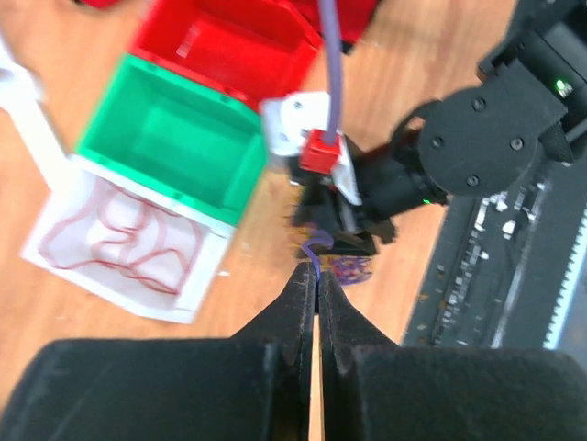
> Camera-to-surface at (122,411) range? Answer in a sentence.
Looking through the camera, the surface at (122,411) is about 1.2 inches away.
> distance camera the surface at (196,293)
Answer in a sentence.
The surface at (196,293) lies at roughly 17.6 inches from the camera.
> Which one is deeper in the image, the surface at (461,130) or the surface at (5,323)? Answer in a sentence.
Of the surface at (5,323) and the surface at (461,130), the camera is farther from the surface at (5,323).
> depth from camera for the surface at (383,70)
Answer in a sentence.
Relative to the camera, the surface at (383,70) sits at a depth of 19.2 inches.
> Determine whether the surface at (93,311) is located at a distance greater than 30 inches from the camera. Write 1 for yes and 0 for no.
0
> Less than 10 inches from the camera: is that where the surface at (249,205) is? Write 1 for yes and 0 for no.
0
